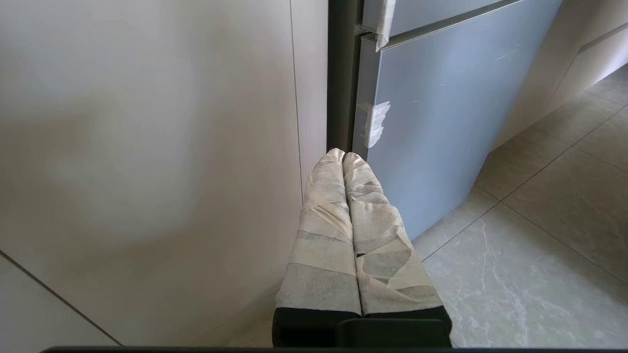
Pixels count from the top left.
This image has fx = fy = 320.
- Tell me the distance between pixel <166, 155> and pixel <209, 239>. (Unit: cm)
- ~22.3 centimeters
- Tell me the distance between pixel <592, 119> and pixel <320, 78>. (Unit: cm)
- ~182.3 centimeters
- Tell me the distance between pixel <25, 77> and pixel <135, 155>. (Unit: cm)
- ~14.6 centimeters
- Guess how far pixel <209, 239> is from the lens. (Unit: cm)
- ~64.1 centimeters
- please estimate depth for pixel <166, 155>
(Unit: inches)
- ~18.9 inches
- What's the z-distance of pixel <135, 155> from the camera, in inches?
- ~17.8 inches
